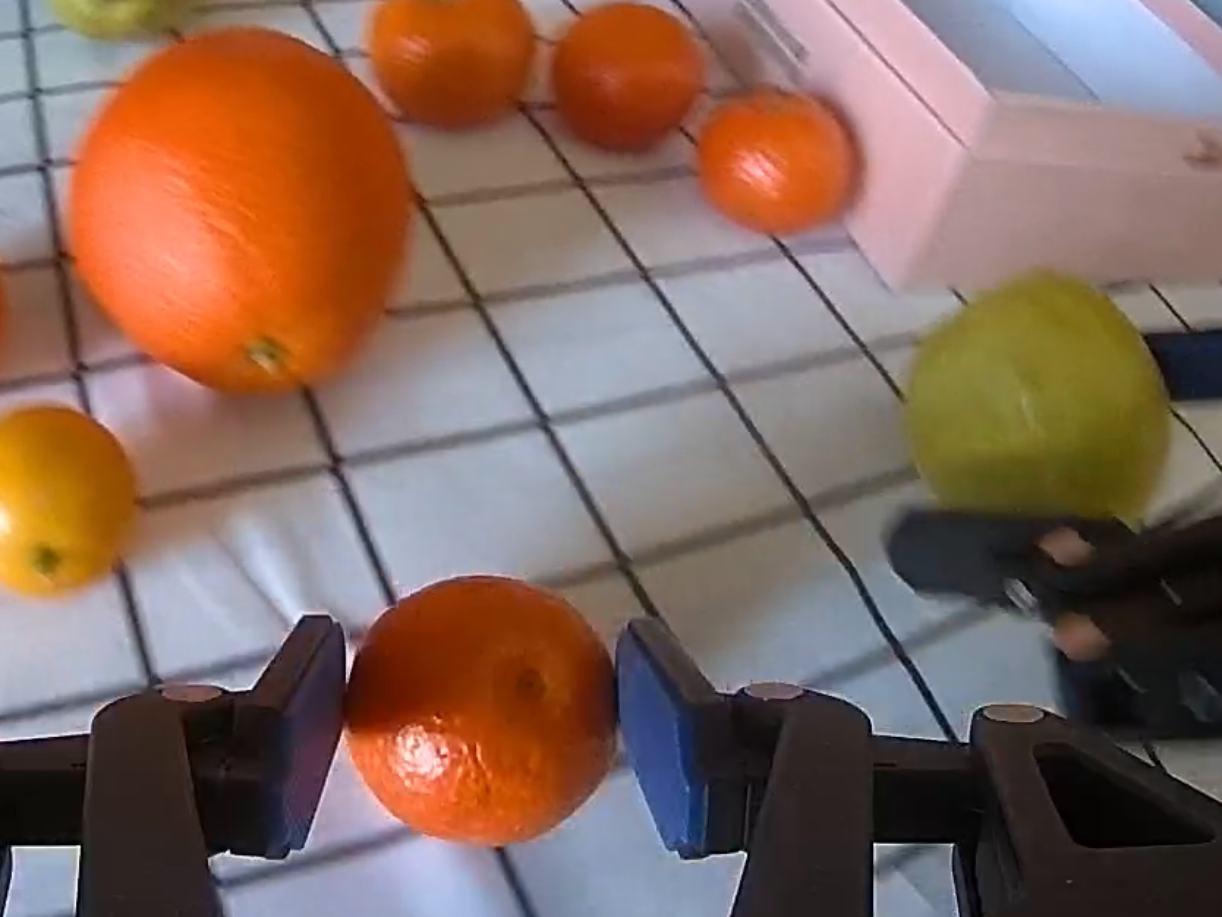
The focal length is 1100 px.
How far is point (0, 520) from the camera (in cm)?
17.4
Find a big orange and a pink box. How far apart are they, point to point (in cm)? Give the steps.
Big orange: pixel (236, 182), depth: about 19.1 cm
Pink box: pixel (1165, 169), depth: about 28.0 cm
Gap across the image: about 25.5 cm
Depth gap = 28.0 - 19.1 = 8.9 cm
Distance = sqrt(gap across the image^2 + depth gap^2) = sqrt(25.5^2 + 8.9^2) = 27.0 cm
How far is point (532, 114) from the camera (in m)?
0.326
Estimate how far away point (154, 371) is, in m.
0.234
